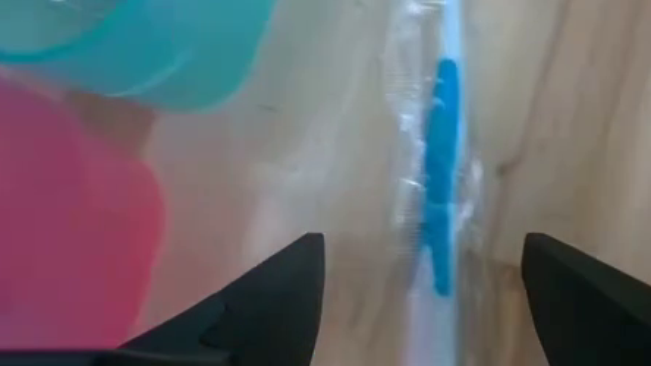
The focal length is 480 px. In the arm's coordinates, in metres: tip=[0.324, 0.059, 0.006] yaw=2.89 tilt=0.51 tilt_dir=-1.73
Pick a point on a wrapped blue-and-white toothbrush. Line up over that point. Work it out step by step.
Wrapped blue-and-white toothbrush: at (437, 152)
Spot straight below the gripper: (430, 253)
Offset right in the picture ≈ 0.002 m
Offset up in the picture ≈ 0.027 m
Picture right, in the arm's axes = (cos(yaw), sin(yaw)) = (cos(2.89), sin(2.89)) = (-0.969, 0.249)
Picture up, in the arm's axes = (-sin(yaw), cos(yaw)) = (-0.249, -0.969)
Move = offset right × picture right + offset up × picture up = 0.002 × (-0.969, 0.249) + 0.027 × (-0.249, -0.969) = (-0.009, -0.026) m
Target = tip + move = (0.324, 0.059) + (-0.009, -0.026) = (0.315, 0.033) m
Distance to move = √((-0.009)² + (-0.026)²) = 0.028 m
Lined up already (within 0.02 m)? 0.028 ≥ 0.02, so no
